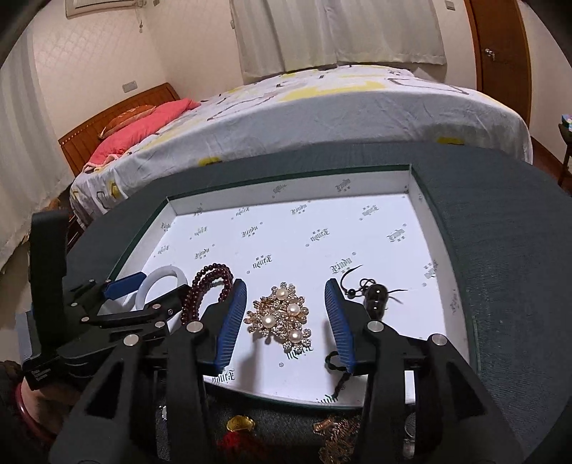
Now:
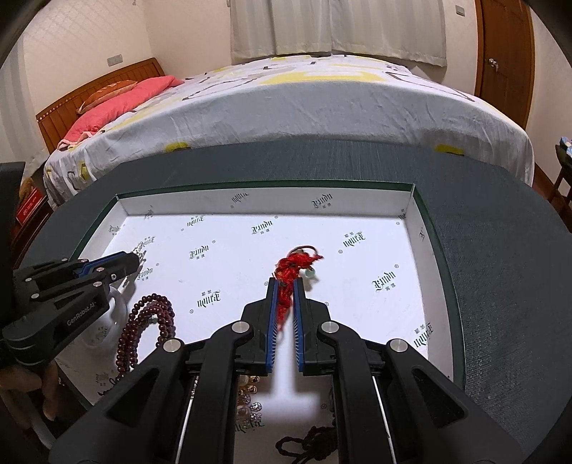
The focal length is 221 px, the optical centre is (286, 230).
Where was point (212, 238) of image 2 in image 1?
[260, 221]
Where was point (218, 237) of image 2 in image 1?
[264, 220]
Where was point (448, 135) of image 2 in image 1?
[446, 128]
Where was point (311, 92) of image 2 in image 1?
[325, 104]
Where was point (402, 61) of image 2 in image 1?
[404, 64]
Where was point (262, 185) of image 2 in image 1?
[297, 177]
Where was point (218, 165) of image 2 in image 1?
[252, 172]
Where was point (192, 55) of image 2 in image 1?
[204, 78]
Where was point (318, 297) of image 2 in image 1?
[347, 250]
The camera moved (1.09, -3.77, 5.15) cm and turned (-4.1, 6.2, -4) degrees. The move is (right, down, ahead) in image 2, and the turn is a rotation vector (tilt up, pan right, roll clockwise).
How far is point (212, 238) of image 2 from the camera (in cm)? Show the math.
Same point in image 1: (260, 221)
Lens distortion: small
With the camera's turn undone = (260, 221) rotated by (4.1, -6.2, 4) degrees = (236, 202)
Parallax in y = 202 - 238 = -36 px
Pixels from centre = 202 - 230 = -28 px
Depth = (focal length * move down - pixels from centre * move ahead) / parallax = (221 * (-3.77) - (-28) * 5.15) / (-36) = (-833.17 - (-144.2)) / (-36) = -688.97 / (-36) = 19.1 cm
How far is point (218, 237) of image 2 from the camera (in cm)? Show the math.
Same point in image 1: (264, 220)
Lens distortion: small
With the camera's turn undone = (264, 220) rotated by (4.1, -6.2, 4) degrees = (241, 201)
Parallax in y = 201 - 237 = -36 px
Pixels from centre = 201 - 230 = -29 px
Depth = (focal length * move down - pixels from centre * move ahead) / parallax = (221 * (-3.77) - (-29) * 5.15) / (-36) = (-833.17 - (-149.35)) / (-36) = -683.82 / (-36) = 19.0 cm
